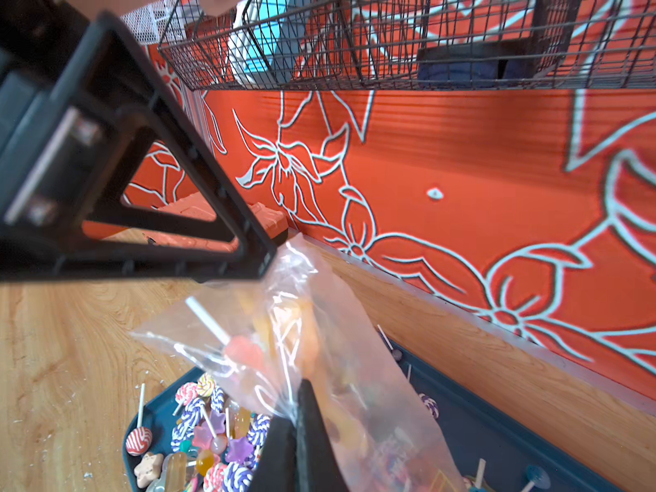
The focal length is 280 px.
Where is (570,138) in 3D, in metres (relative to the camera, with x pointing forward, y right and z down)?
(0.297, 0.235, -0.098)

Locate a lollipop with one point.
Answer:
[244, 353]

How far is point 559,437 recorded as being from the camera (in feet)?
0.904

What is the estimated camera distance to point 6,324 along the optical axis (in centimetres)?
38.1

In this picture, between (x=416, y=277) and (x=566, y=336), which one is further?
(x=416, y=277)

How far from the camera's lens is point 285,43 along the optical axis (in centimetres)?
28.3

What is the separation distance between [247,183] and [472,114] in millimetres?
521

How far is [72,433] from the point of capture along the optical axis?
26.4 cm

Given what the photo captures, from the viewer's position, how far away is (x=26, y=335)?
1.194ft

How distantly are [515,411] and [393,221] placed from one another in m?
0.263

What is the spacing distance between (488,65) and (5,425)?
1.795 ft

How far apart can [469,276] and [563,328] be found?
0.112 meters

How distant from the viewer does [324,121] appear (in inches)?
18.19

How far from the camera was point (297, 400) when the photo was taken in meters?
0.083

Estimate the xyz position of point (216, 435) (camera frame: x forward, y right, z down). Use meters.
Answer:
(0.233, -0.098, 0.154)

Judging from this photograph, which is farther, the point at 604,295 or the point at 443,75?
the point at 604,295

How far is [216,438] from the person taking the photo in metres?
0.232
